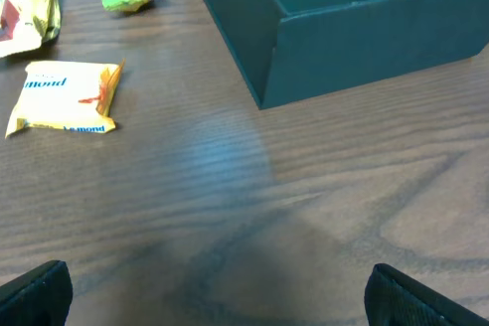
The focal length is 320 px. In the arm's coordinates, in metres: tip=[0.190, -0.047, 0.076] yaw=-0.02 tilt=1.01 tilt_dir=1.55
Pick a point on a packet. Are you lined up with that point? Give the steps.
Packet: at (65, 100)
Where the gripper would land if lowered vertically: (211, 317)
Gap right in the image ≈ -0.100 m
Gap up in the image ≈ 0.127 m
Image right, in the arm's axes = (cos(yaw), sin(yaw)) = (cos(-0.02), sin(-0.02)) = (1.000, -0.020)
Image up, in the arm's axes = (-sin(yaw), cos(yaw)) = (0.020, 1.000)
Move = gap right * image right + gap up * image up = -0.100 * (1.000, -0.020) + 0.127 * (0.020, 1.000) = (-0.097, 0.129) m
New position = tip + move = (0.190, -0.047) + (-0.097, 0.129) = (0.093, 0.082) m
Distance to move = sqrt((-0.097)^2 + 0.129^2) = 0.161 m
Lined up (within 0.02 m)? 0.161 >= 0.02, so no
